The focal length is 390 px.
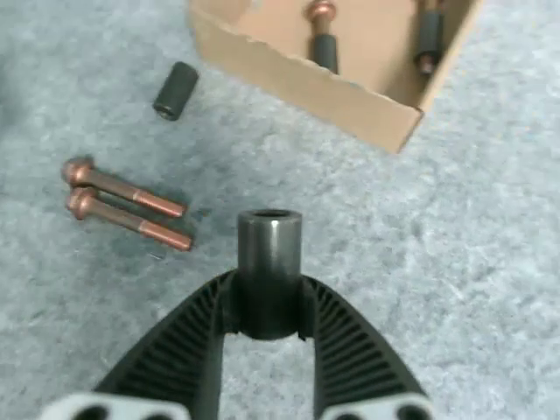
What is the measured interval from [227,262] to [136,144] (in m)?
0.097

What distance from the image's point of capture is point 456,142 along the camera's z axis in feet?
0.845

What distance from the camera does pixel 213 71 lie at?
0.889ft

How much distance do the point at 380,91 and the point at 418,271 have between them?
0.402 feet

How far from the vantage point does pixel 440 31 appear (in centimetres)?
26.5

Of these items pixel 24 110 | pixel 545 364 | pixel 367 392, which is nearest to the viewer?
pixel 367 392

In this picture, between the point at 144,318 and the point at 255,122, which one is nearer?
the point at 144,318

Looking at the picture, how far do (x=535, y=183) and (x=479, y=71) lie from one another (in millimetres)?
88

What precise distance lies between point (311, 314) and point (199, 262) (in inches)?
5.10

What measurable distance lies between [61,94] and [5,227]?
0.094m

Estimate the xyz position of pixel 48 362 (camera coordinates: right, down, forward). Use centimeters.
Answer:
(-12.7, 8.0, 20.7)

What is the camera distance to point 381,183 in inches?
9.70

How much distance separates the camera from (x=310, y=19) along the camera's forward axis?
279 millimetres

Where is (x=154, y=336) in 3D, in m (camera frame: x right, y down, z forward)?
(-0.030, 0.028, 0.087)

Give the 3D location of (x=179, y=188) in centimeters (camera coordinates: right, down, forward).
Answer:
(-6.8, -1.3, 24.2)

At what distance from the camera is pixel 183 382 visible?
80 mm

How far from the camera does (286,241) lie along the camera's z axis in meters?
0.115

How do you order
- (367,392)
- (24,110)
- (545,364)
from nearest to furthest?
(367,392)
(545,364)
(24,110)

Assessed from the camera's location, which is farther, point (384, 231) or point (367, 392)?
point (384, 231)

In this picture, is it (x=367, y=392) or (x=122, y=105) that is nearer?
(x=367, y=392)

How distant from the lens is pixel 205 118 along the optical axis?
25.8 centimetres

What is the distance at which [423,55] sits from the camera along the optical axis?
26.4 cm

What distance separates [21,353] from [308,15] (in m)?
0.271
